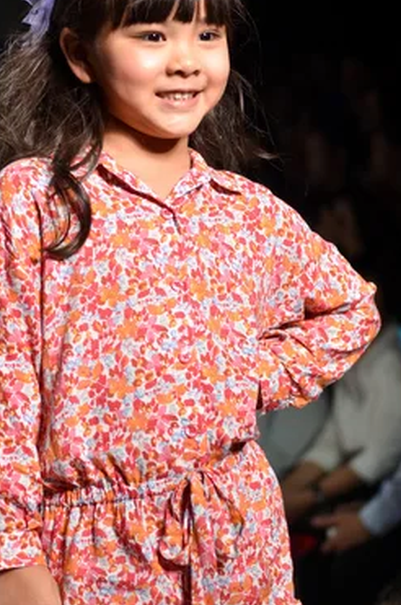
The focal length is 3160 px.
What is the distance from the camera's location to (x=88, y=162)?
3404 millimetres

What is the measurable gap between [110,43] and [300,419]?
320cm

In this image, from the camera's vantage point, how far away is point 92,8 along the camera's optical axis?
3367mm

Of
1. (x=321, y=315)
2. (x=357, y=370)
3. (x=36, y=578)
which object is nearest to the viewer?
(x=36, y=578)

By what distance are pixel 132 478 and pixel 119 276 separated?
0.21 meters

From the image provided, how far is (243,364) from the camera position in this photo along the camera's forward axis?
11.3 feet

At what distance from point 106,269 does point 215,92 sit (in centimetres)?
26

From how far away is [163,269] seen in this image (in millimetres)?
3359

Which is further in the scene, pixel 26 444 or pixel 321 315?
pixel 321 315

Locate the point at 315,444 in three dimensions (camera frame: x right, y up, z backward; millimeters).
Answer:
(234, -289, -6432)

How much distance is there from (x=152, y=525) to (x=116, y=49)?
505 mm

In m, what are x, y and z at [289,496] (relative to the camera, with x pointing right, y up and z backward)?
(0.18, -0.40, -6.53)

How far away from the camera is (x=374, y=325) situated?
3.87 meters

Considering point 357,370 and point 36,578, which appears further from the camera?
point 357,370

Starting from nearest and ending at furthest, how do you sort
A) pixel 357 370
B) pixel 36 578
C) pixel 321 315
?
1. pixel 36 578
2. pixel 321 315
3. pixel 357 370

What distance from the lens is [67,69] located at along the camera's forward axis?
3.57m

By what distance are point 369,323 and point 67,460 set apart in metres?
0.71

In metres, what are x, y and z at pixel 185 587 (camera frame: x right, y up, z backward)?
(-0.02, -0.30, -3.34)

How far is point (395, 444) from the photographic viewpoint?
20.2 feet

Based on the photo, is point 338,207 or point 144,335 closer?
point 144,335

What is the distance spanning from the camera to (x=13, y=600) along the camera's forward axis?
3170 mm

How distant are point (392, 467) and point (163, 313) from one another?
113 inches

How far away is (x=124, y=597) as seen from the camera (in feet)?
10.8
